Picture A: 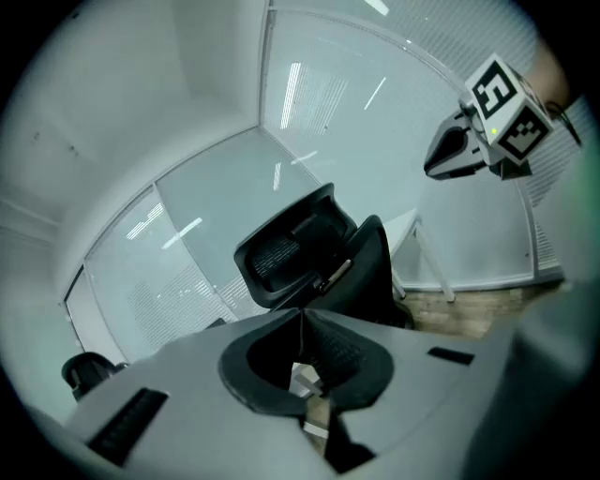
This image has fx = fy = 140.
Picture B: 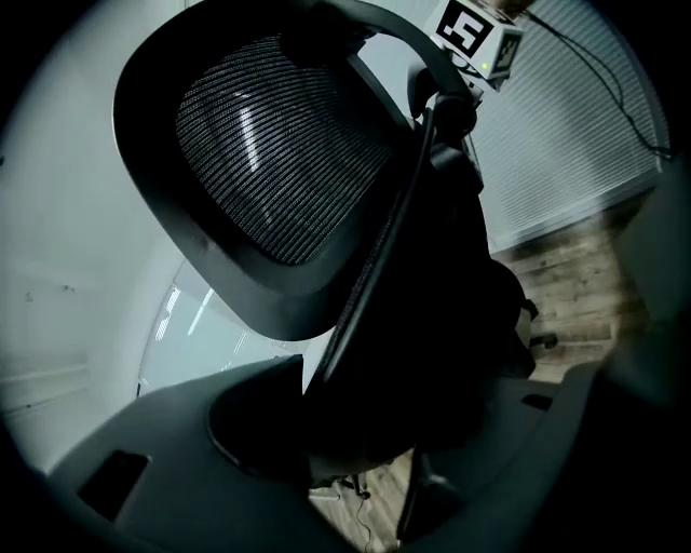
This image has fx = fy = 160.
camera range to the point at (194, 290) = 53.1 inches.
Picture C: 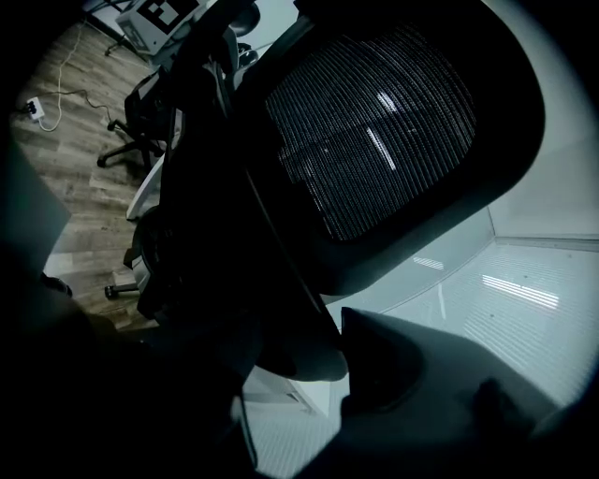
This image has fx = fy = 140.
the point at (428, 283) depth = 29.9 inches.
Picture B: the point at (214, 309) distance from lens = 54.5 inches.
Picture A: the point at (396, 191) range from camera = 30.6 inches.
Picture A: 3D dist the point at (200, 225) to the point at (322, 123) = 47.9 inches.
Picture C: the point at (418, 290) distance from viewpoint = 30.3 inches.
